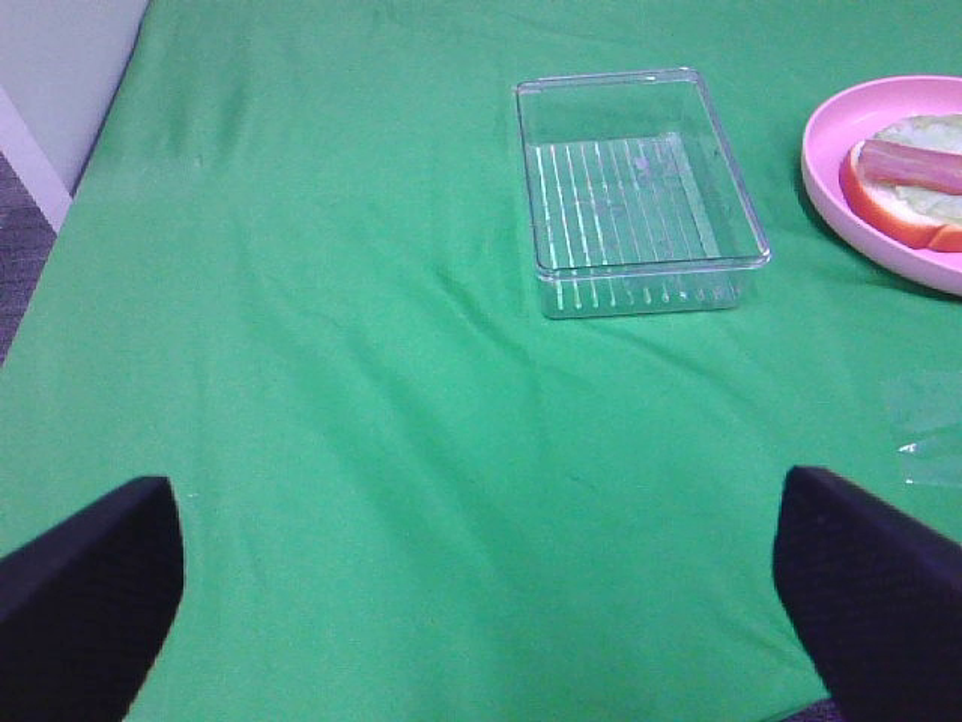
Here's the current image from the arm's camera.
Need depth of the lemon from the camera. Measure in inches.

No lemon in view, so I can't say.

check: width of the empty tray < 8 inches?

yep

